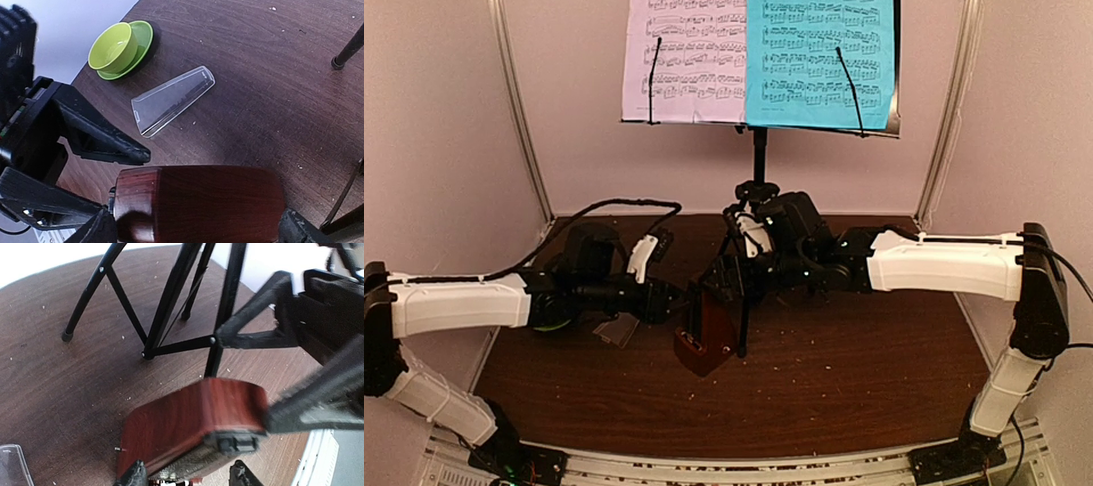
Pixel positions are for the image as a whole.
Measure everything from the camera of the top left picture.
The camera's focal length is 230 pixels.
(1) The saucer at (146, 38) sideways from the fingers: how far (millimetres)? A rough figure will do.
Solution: left by 97 millimetres
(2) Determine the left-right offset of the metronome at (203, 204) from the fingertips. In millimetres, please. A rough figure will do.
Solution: right by 4 millimetres
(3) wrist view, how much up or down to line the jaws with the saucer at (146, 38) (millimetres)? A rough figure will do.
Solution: up by 22 millimetres
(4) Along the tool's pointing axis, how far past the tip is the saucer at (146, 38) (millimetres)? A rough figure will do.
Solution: ~398 millimetres
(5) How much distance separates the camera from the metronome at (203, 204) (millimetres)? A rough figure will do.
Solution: ~112 millimetres
